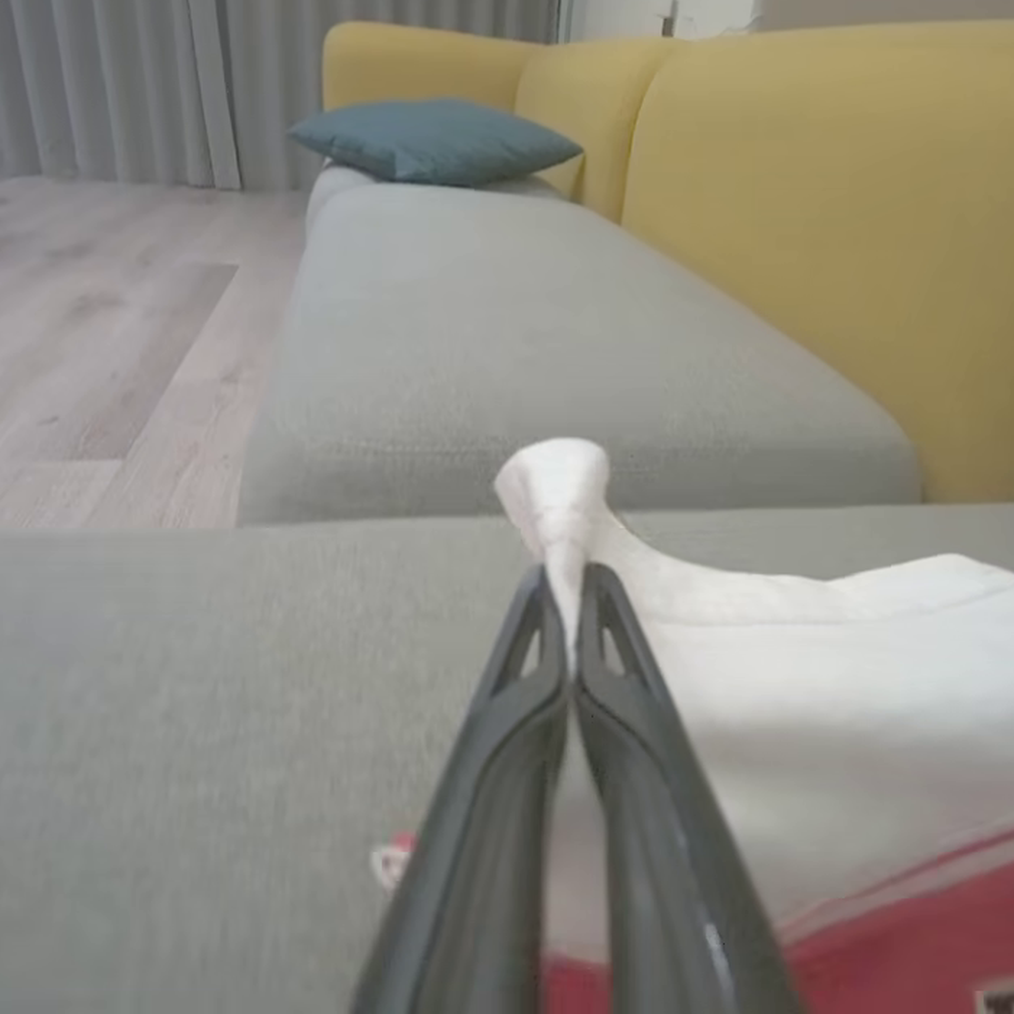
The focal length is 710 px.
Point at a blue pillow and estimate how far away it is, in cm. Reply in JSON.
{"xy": [428, 141], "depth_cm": 141.8}
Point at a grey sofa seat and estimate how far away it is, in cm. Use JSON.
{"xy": [100, 734], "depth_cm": 21.0}
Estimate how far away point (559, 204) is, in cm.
139.5
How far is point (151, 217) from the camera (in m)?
2.483
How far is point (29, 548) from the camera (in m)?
0.295
